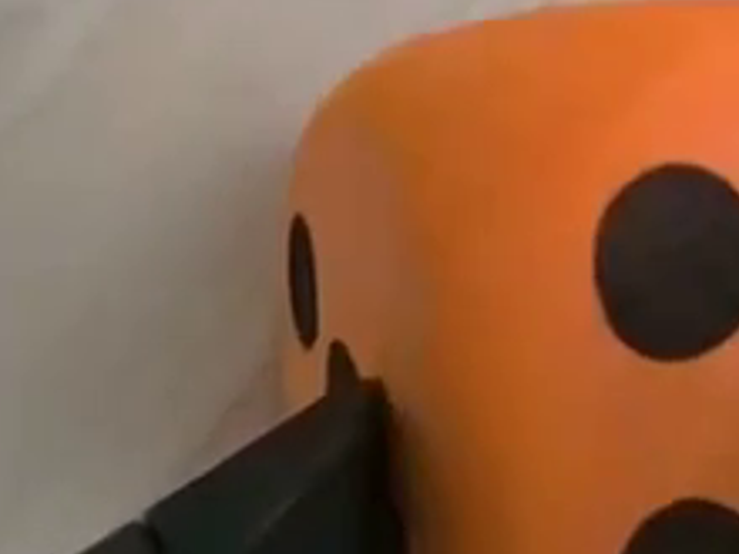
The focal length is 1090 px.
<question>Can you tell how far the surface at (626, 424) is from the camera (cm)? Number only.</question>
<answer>9.1</answer>
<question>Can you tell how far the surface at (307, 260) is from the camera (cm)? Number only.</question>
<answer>13.0</answer>
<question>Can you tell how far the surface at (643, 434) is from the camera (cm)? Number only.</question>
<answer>9.2</answer>
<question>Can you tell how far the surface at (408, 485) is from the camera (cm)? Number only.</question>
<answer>10.0</answer>
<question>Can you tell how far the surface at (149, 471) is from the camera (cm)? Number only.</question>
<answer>14.0</answer>
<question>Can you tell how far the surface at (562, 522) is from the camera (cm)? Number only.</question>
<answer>9.0</answer>
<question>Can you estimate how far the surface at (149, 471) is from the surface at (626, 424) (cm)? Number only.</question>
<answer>6.9</answer>
